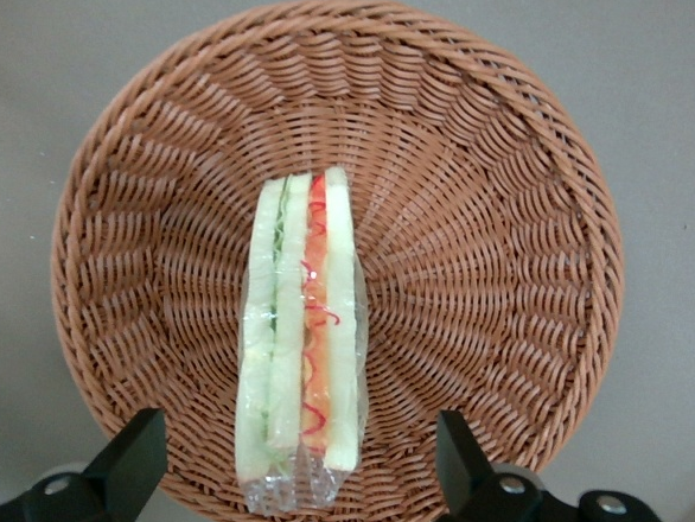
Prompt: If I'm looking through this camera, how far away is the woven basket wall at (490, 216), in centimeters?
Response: 26.8 cm

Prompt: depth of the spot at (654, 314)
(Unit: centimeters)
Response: 29.2 cm

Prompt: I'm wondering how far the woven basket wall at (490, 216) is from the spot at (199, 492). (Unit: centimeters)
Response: 23.3 cm

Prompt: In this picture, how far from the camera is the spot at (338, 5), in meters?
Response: 0.208 m

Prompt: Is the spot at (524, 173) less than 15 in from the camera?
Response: yes

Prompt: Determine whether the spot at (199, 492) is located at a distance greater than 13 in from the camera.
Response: no

